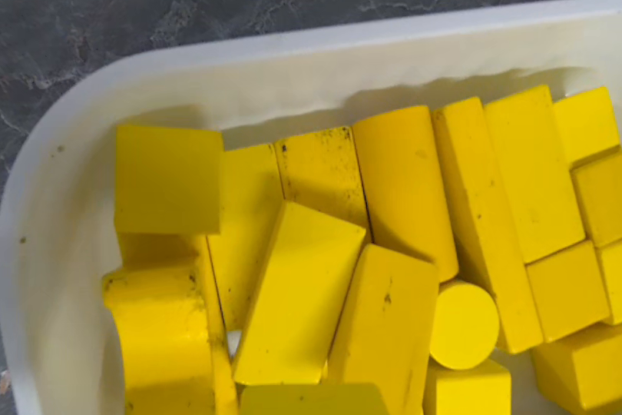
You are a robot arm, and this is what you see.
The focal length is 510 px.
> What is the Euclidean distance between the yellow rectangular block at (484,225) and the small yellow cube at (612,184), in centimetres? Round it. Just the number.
5
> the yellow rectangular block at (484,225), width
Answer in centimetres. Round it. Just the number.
2
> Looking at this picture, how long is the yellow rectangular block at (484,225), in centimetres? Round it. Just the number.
9
